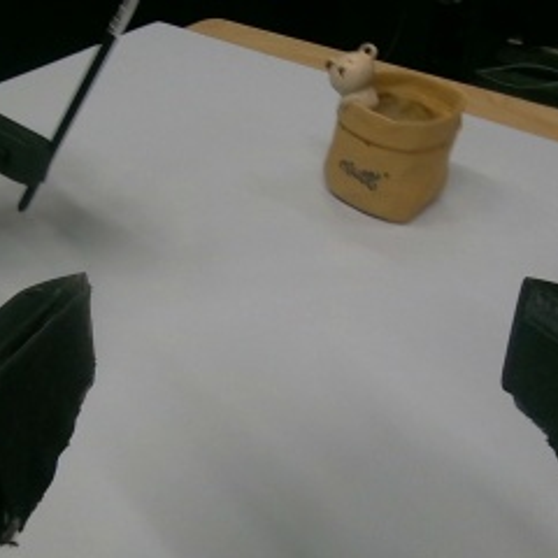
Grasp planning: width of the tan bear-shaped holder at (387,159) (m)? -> Around 0.074 m.
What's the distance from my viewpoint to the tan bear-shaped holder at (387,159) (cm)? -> Around 31.5 cm.
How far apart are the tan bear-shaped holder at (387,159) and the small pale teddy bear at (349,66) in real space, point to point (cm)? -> Around 6.0 cm.
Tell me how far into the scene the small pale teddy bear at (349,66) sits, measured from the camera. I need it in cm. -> Around 30.4 cm.
